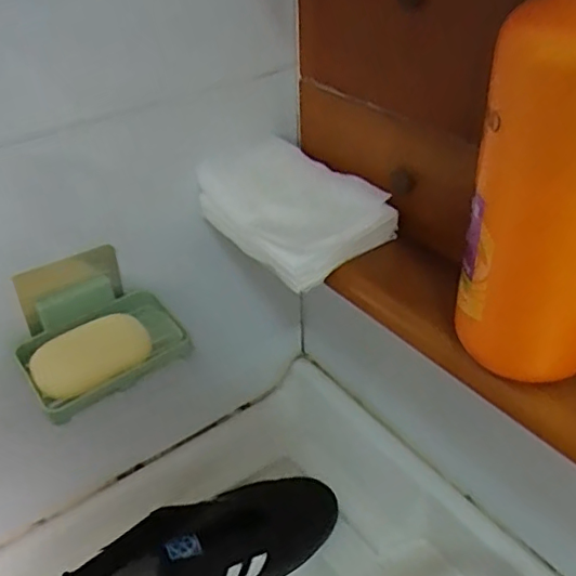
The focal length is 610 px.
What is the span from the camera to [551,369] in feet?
1.154

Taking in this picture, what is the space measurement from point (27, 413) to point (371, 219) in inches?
14.82

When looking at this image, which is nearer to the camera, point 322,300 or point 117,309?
point 117,309

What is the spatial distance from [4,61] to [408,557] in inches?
23.30

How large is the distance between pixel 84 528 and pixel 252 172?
431mm

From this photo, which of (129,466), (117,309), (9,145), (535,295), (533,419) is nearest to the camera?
(535,295)

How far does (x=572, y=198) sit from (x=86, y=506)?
23.61 inches

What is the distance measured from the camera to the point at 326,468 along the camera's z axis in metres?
0.722

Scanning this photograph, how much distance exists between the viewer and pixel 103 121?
20.09 inches

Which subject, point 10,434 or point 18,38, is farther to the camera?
point 10,434

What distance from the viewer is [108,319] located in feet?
1.737

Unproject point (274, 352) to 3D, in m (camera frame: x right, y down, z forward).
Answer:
(-0.017, 0.079, 0.750)

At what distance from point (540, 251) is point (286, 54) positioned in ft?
1.098

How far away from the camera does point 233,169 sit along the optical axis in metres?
0.555

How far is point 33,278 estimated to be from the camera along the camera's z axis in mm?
524

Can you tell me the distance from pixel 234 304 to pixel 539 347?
0.388 meters

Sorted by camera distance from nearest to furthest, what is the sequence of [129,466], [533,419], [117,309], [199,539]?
[533,419] → [117,309] → [199,539] → [129,466]

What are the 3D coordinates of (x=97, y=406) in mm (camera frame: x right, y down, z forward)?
(-198, 124, 641)

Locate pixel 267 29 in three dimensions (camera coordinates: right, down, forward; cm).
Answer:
(-1.7, -22.4, 53.3)

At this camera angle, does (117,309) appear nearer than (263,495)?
Yes

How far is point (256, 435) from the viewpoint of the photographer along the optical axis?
0.753 metres

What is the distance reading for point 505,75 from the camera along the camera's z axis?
285mm

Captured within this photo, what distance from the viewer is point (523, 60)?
0.274 m
